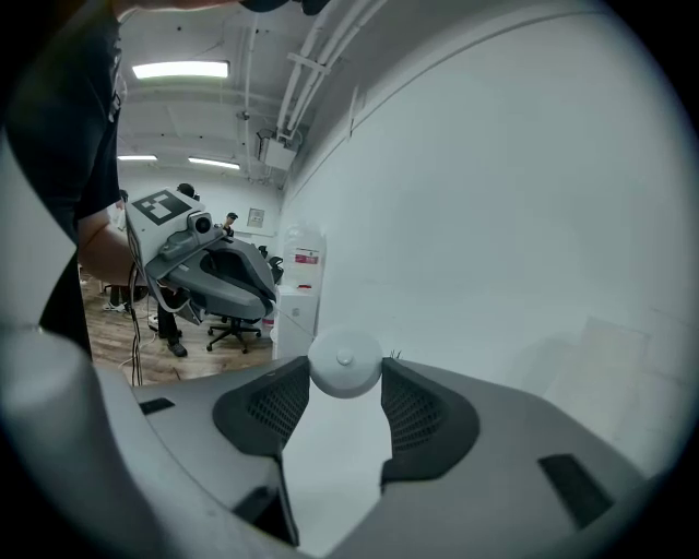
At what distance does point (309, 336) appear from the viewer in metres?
1.254

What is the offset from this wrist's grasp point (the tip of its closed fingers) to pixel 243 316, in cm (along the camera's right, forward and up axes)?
(-7.9, 1.6, 2.0)

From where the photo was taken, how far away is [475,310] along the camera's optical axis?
1.134ft

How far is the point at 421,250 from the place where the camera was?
0.511m

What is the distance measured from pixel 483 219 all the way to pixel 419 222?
21.1 centimetres

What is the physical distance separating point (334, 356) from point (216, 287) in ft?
0.366

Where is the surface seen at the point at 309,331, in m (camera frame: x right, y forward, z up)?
(-0.292, 1.247, -0.434)

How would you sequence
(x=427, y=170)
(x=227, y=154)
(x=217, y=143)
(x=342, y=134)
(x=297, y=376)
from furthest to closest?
(x=227, y=154), (x=217, y=143), (x=342, y=134), (x=427, y=170), (x=297, y=376)

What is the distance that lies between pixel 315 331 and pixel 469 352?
3.641 feet

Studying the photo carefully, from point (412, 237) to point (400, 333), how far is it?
341mm

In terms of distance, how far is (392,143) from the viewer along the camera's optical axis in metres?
0.663

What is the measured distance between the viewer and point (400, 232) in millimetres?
600

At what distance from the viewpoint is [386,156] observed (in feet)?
2.298

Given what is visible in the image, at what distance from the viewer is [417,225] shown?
20.85 inches

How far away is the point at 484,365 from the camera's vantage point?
0.301 m

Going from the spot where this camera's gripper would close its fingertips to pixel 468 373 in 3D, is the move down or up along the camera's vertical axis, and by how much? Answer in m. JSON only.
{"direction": "down", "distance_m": 0.198}

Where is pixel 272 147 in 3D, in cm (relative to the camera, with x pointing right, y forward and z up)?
(-135.2, 240.9, 234.6)

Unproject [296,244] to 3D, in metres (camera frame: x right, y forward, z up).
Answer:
(-0.365, 1.159, 0.236)

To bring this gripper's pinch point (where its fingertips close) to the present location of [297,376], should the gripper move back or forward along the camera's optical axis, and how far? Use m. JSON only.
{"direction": "back", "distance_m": 0.022}

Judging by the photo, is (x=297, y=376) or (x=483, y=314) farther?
(x=483, y=314)

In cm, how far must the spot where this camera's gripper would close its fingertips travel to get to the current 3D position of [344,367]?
1.2

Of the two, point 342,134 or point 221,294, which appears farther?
point 342,134

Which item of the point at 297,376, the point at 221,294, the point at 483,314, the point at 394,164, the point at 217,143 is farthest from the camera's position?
the point at 217,143

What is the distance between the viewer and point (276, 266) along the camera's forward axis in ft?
6.425

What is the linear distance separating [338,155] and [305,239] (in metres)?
0.837

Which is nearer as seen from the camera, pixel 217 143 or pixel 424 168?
pixel 424 168

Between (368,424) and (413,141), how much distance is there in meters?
1.037
